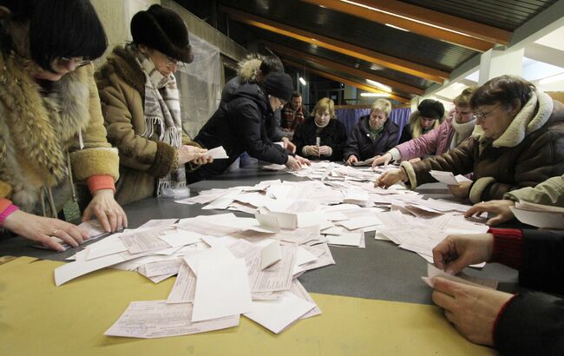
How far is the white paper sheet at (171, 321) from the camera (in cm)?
49.6
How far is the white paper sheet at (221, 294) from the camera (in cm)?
57.6
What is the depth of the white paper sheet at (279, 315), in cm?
52.1
